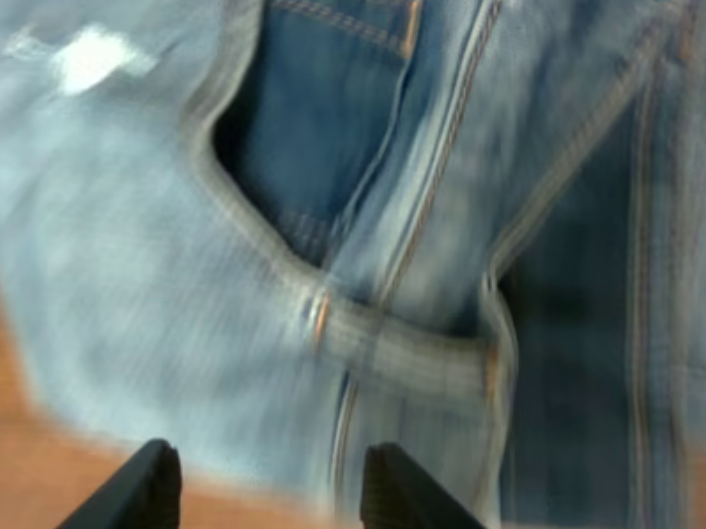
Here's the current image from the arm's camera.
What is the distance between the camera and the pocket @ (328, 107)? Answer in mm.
Approximately 192 millimetres.
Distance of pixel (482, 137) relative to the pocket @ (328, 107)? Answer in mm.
Approximately 51 millimetres.
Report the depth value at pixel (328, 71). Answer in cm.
Approximately 18.9 centimetres.
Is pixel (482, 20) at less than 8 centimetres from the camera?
No.
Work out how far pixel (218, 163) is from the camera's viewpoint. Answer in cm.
Approximately 20.7 centimetres.
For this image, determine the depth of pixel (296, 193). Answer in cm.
Approximately 20.1 centimetres.
